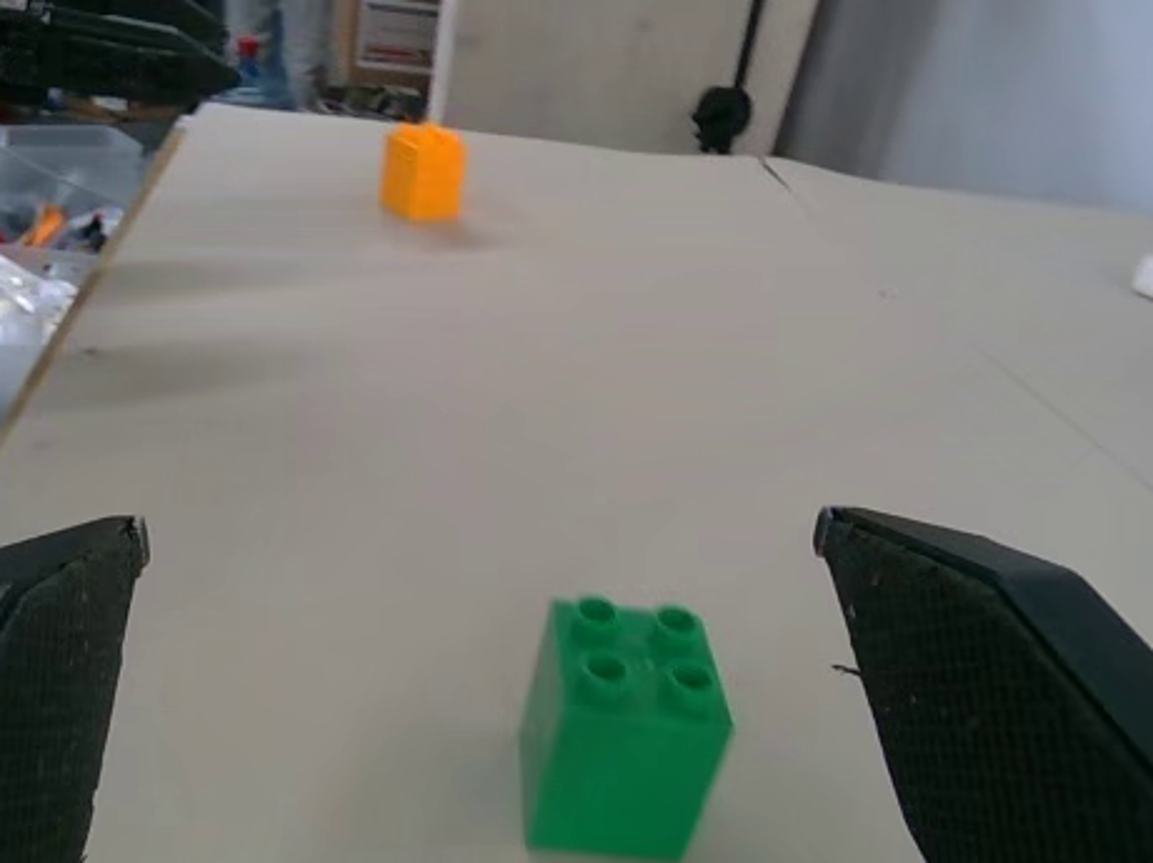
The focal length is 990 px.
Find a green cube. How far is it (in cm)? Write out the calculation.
Location: (626, 724)
Edge pixels: (611, 855), (640, 609)
Size in pixels = √((640 − 611)² + (855 − 609)²) = 248 px
Actual size ≈ 4.7 cm
Depth = focal length × actual size ÷ size in pixels = 990 × 4.7 ÷ 248 = 18.8 cm
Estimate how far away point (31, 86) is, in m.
0.325
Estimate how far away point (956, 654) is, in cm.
7.9
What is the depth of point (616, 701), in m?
0.173
